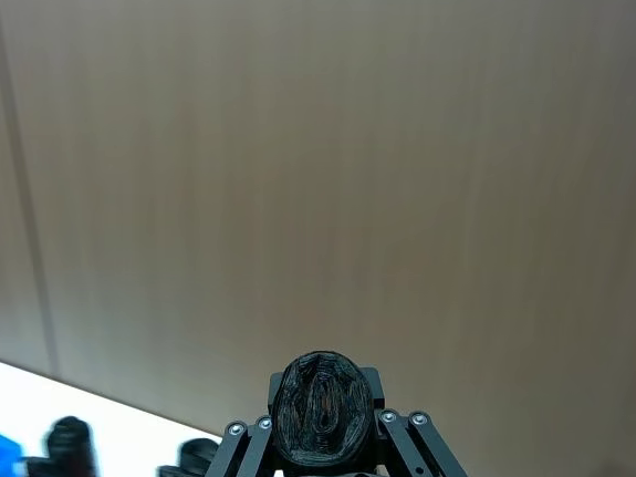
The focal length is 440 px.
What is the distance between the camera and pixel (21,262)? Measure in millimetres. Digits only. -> 615
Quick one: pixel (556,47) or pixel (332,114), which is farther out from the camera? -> pixel (332,114)
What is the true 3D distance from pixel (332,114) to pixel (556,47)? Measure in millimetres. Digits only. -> 186
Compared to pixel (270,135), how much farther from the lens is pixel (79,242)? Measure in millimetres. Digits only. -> 130
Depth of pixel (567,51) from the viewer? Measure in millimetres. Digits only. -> 329
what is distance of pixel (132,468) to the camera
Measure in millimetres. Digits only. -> 513
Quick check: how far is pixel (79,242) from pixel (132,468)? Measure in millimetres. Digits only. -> 291
